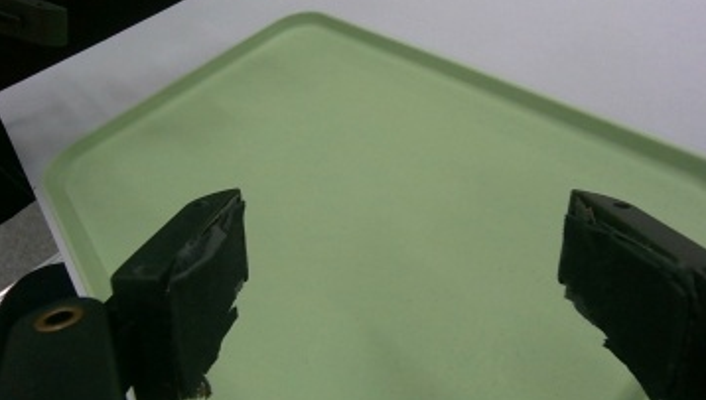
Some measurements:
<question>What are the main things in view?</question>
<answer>A tray, gripper jaws and a pale surface</answer>
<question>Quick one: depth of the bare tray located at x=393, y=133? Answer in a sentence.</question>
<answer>Along the camera's viewing axis, the bare tray located at x=393, y=133 is 28.3 centimetres out.</answer>
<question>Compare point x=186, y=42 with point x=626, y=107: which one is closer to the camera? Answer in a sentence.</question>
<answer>In the comparison between point x=186, y=42 and point x=626, y=107, the closer to the camera is point x=626, y=107.</answer>
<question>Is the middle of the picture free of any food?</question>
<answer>Yes, it is</answer>
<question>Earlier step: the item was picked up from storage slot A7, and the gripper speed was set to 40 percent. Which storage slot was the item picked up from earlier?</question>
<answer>Slot A7</answer>
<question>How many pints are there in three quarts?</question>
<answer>There are six pints in three quarts.</answer>
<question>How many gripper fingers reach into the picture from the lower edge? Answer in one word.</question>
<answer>Two</answer>
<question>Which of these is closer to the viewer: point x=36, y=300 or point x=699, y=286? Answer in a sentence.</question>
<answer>In this photo, of point x=36, y=300 and point x=699, y=286, the one closer to the camera is point x=699, y=286.</answer>
